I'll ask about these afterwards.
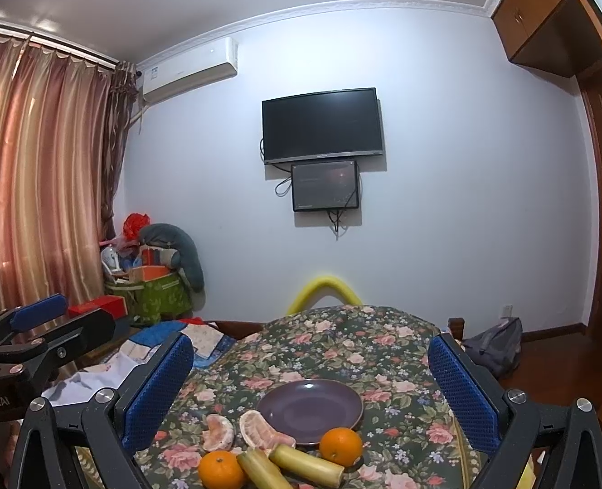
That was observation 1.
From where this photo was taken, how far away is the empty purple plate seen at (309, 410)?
0.46 m

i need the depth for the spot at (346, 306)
0.95 m

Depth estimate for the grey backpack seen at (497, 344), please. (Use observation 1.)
1.21 m

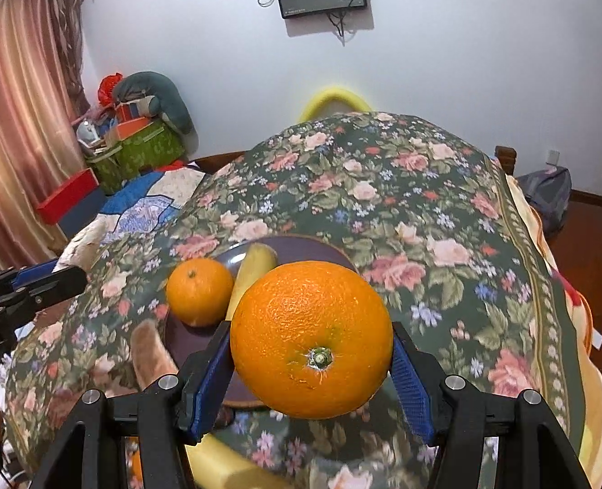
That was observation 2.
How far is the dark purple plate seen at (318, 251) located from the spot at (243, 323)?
0.20 m

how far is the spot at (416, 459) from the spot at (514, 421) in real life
0.13 m

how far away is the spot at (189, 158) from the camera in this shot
1.73 m

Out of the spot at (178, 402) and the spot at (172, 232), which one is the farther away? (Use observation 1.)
the spot at (172, 232)

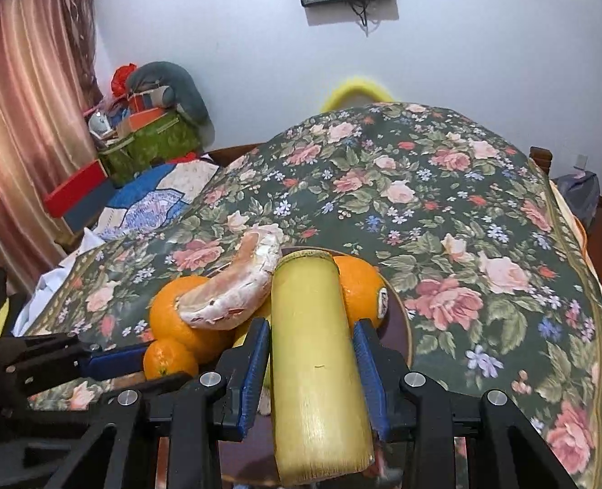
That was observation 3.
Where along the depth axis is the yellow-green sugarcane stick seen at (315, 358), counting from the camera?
0.10 m

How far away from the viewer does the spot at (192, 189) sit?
0.87 m

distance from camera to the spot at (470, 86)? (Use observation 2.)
1.02 m

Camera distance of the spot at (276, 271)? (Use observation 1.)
1.82 m

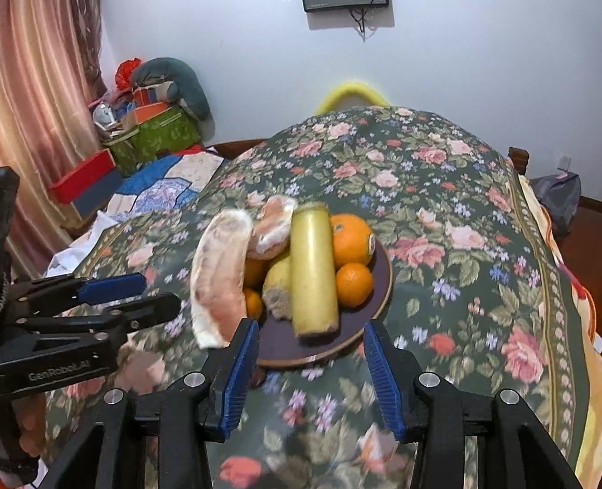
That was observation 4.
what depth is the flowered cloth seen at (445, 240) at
0.30 m

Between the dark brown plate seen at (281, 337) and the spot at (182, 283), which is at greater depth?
the spot at (182, 283)

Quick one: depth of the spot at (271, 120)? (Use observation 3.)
1.43 m

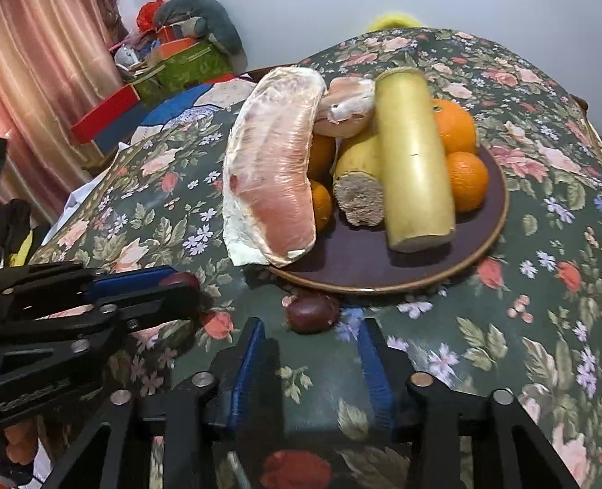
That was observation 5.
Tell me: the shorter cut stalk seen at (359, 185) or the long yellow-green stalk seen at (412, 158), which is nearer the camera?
the long yellow-green stalk

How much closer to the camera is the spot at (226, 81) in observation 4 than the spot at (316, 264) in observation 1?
0.35 m

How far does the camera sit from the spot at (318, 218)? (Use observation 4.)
0.23 m

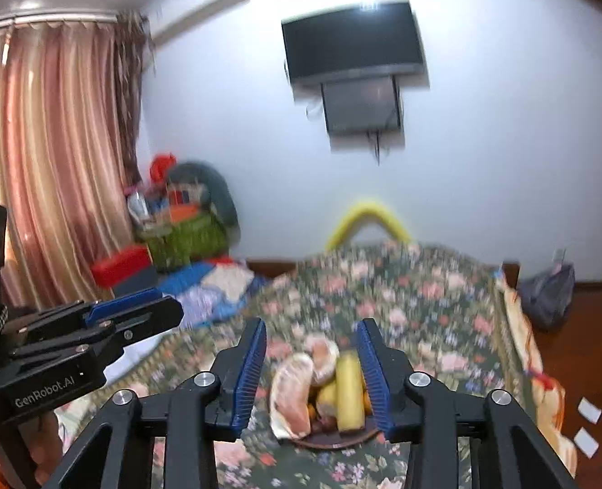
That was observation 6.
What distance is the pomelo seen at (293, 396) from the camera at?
0.32 m

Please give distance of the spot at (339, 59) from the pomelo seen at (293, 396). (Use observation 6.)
1.50 m

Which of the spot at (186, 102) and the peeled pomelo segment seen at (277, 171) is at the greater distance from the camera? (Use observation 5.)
the spot at (186, 102)

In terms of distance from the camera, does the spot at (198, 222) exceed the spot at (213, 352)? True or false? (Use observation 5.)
true

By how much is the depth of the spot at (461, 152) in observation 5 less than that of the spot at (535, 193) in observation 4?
0.78 m

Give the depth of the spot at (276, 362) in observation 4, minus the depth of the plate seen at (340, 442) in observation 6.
-0.09 m

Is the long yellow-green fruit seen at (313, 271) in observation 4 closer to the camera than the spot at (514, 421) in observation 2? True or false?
false

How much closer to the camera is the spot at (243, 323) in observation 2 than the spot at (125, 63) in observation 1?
1.62 m

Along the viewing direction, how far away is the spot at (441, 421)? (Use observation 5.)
0.05 m

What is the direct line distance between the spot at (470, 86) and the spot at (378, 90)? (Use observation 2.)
0.47 m

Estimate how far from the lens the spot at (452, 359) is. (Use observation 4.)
0.19 m

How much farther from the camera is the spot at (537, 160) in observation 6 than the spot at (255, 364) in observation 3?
0.99 m

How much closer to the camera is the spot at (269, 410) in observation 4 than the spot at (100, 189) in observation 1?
1.59 m

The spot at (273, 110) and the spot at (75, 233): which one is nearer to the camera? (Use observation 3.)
the spot at (75, 233)

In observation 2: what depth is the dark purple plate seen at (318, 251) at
0.29 m

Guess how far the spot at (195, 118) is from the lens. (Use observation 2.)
1.53 m

